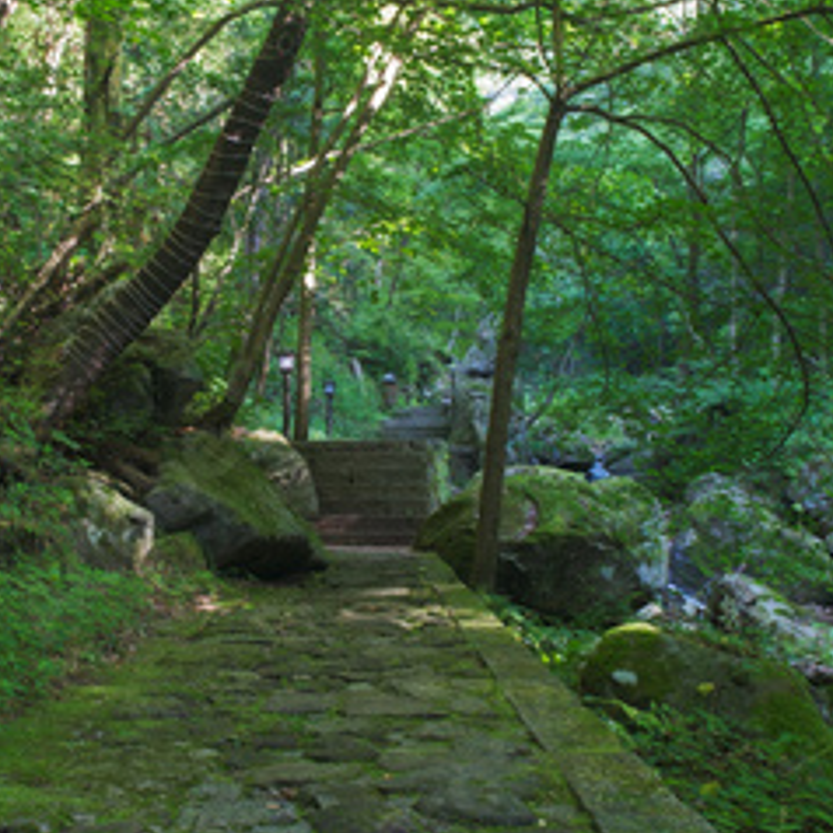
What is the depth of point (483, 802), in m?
3.056
